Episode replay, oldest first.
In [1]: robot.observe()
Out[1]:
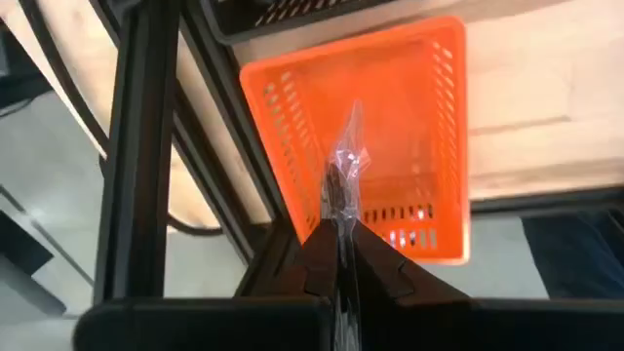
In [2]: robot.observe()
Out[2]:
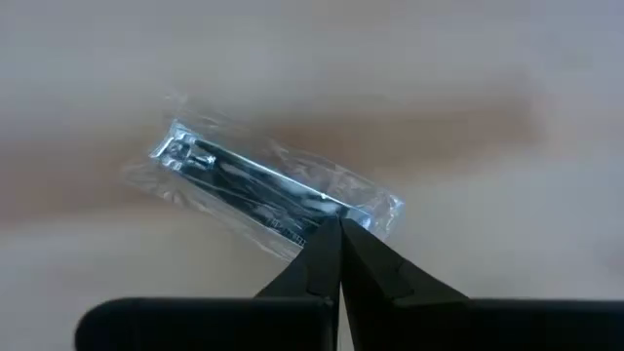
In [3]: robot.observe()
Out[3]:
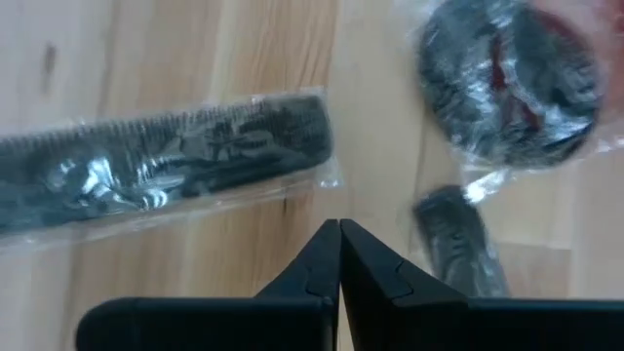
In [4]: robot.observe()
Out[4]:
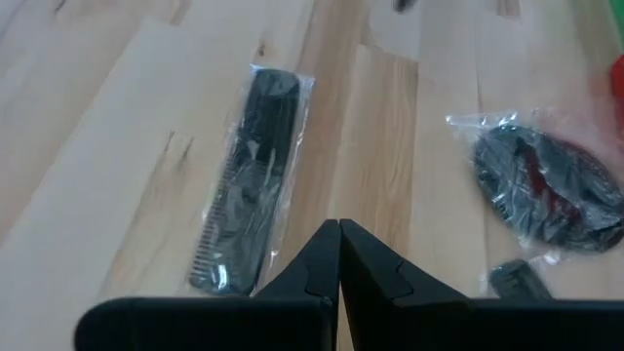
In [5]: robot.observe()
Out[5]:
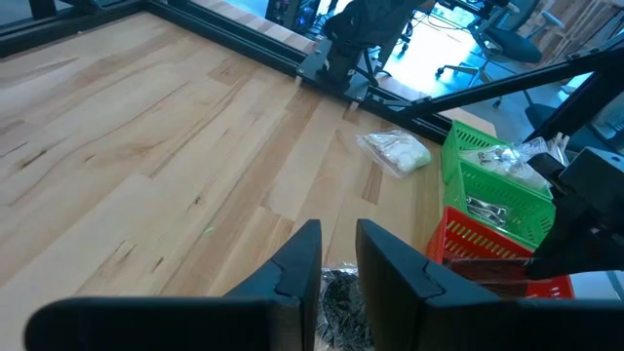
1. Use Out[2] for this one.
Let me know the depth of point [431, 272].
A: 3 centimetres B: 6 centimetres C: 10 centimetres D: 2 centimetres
C
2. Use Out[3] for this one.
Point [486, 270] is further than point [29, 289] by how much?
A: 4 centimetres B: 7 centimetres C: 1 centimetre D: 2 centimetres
A
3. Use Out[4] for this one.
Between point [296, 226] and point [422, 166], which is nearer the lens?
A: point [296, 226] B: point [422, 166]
A
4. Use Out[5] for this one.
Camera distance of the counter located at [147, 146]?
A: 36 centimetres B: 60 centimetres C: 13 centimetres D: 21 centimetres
A
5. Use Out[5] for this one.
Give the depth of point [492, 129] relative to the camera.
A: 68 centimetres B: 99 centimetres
A
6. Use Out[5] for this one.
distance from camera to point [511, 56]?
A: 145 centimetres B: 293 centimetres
B
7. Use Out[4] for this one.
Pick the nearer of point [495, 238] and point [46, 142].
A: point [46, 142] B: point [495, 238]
A
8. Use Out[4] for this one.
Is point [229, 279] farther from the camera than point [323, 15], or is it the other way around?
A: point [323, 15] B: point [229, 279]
A
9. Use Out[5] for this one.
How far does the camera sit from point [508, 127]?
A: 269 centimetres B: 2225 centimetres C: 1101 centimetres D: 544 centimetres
A
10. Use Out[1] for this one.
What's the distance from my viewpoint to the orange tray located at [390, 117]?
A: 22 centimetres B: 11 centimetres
A
